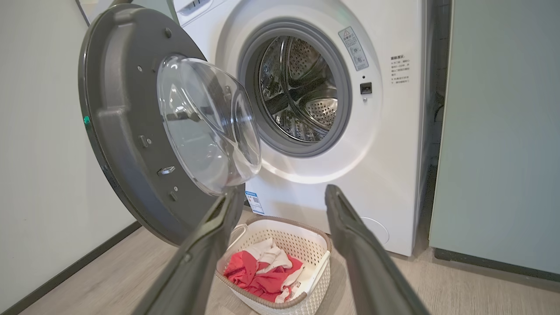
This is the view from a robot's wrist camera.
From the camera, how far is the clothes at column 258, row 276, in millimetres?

549

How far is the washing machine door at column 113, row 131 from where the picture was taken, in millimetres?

235

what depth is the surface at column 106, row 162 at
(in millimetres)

235

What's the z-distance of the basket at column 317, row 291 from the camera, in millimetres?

449

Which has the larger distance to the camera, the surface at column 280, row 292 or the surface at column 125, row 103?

surface at column 280, row 292

